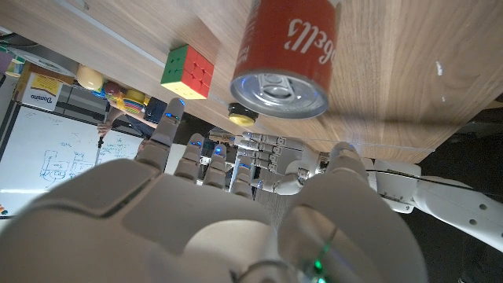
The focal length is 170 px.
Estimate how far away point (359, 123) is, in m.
0.390
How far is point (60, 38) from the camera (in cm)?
33.6
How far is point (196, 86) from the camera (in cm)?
27.2
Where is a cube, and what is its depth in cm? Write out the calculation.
Pixel: (189, 67)
Opposite edges: (165, 65), (211, 79)
Apparent span = √((211 - 165)² + (79 - 65)²) = 48 px
Physical span ≈ 7.4 cm
Distance from the camera = focal length · physical span / apparent span = 170 · 7.4 / 48 = 26.2 cm
